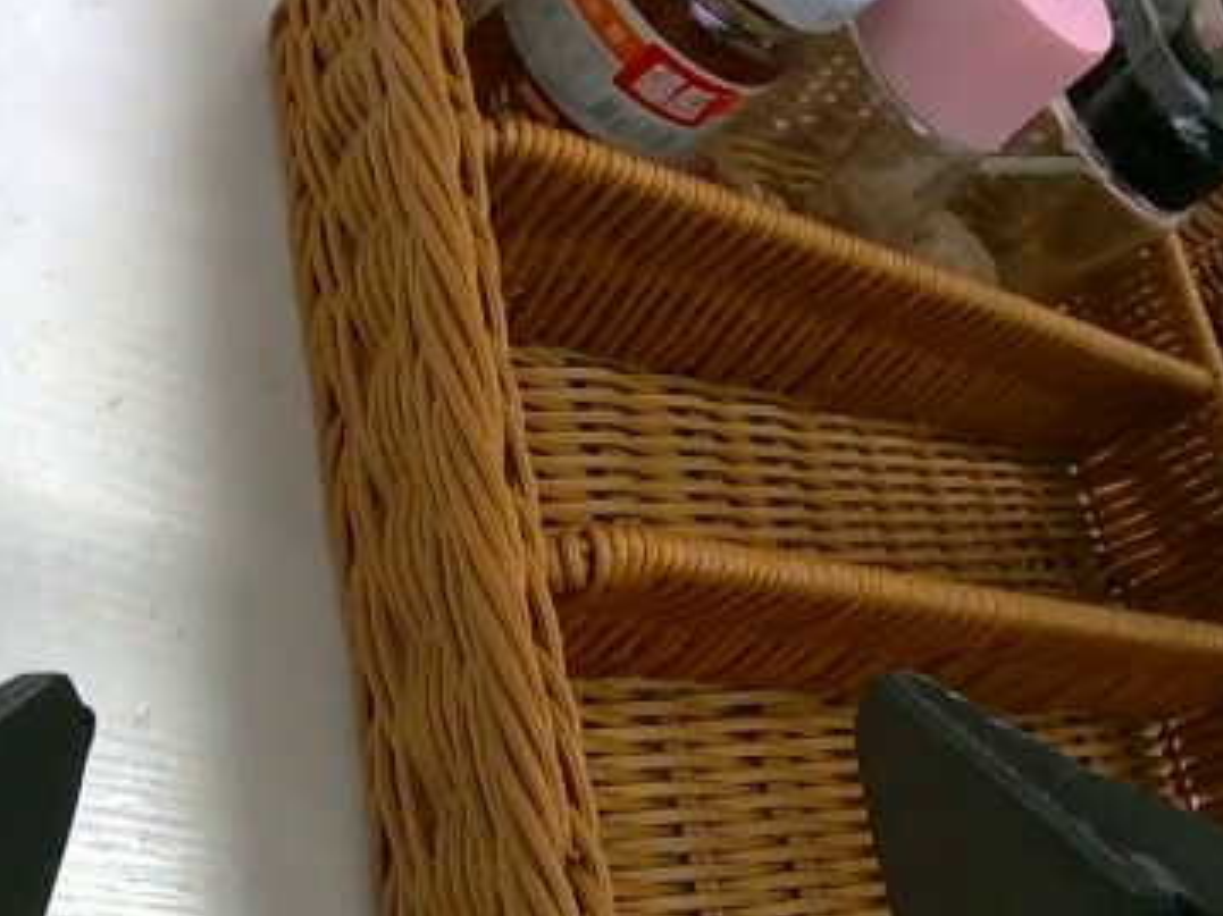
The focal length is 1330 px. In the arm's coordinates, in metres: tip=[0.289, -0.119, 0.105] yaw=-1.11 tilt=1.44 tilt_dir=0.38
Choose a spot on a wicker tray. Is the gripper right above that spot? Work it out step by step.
Wicker tray: at (686, 461)
Where the gripper would land: (158, 901)
Offset right in the image: about 0.109 m
Offset up in the image: about 0.120 m
Image right, in the arm's axes = (cos(yaw), sin(yaw)) = (cos(-1.11), sin(-1.11)) = (0.445, -0.896)
Image up, in the arm's axes = (-sin(yaw), cos(yaw)) = (0.896, 0.445)
Move = offset right * image right + offset up * image up = 0.109 * (0.445, -0.896) + 0.120 * (0.896, 0.445) = (0.156, -0.044) m
New position = tip + move = (0.289, -0.119) + (0.156, -0.044) = (0.445, -0.163) m
Length of the move = sqrt(0.156^2 + (-0.044)^2) = 0.162 m
Lined up (within 0.02 m)? 0.162 >= 0.02, so no
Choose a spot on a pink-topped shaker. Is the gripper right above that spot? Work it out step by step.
Pink-topped shaker: at (989, 18)
Where the gripper would land: (158, 901)
Offset right in the image: about 0.106 m
Offset up in the image: about 0.169 m
Image right, in the arm's axes = (cos(yaw), sin(yaw)) = (cos(-1.11), sin(-1.11)) = (0.445, -0.896)
Image up, in the arm's axes = (-sin(yaw), cos(yaw)) = (0.896, 0.445)
Move = offset right * image right + offset up * image up = 0.106 * (0.445, -0.896) + 0.169 * (0.896, 0.445) = (0.199, -0.020) m
New position = tip + move = (0.289, -0.119) + (0.199, -0.020) = (0.488, -0.139) m
Length of the move = sqrt(0.199^2 + (-0.020)^2) = 0.200 m
Lined up (within 0.02 m)? 0.200 >= 0.02, so no
